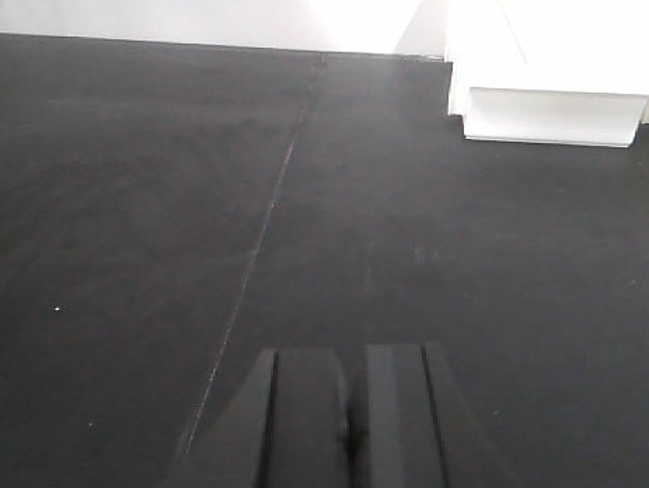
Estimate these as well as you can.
Question: Of point (547, 223) and point (415, 310), which one is farther from the camera? Reply in plain English.
Answer: It's point (547, 223).

Question: What's the distance to point (174, 240) from the camera position in cm? Reply in plain English.
Answer: Maybe 42.5 cm.

Question: In the actual world, point (433, 439) is how far from point (168, 319) in cm? Reply in plain English.
Answer: It's about 29.2 cm.

Question: Guess how far point (338, 295) is from the lens. Give it in cm. Reply in plain English.
Answer: About 38.1 cm.

Question: More than 19 cm between the camera and point (168, 319)?
Answer: Yes

Question: What's the camera's distance to point (74, 317) in cm? Reply in plain English.
Answer: The depth is 36.4 cm.

Question: How far is point (433, 439) from where the picture was taken in cm? Reply in plain English.
Answer: Estimated at 8.8 cm.

